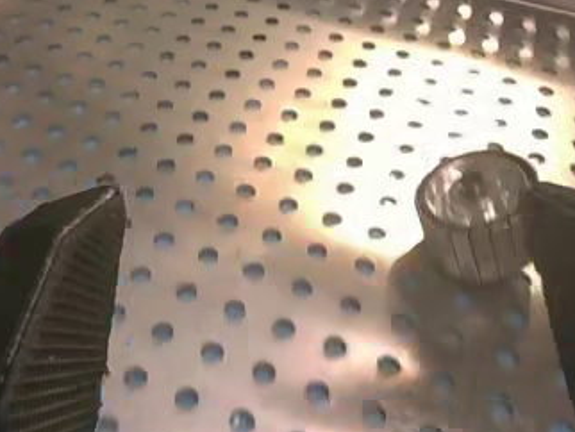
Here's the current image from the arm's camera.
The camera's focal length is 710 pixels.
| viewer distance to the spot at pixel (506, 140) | 0.258 m. |
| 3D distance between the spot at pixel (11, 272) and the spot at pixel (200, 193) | 0.154 m. |
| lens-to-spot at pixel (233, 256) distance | 0.211 m. |
